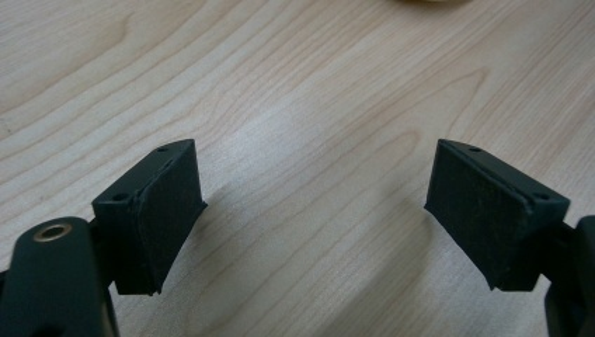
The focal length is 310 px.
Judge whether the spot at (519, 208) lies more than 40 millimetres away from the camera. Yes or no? yes
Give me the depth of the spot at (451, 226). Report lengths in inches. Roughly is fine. Estimated at 3 inches.
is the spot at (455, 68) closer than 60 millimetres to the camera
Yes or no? no
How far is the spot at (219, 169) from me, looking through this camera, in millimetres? The depth is 114 millimetres.
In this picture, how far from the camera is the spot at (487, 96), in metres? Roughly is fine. Its depth is about 0.13 metres.
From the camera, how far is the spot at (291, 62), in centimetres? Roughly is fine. 14 centimetres or so.
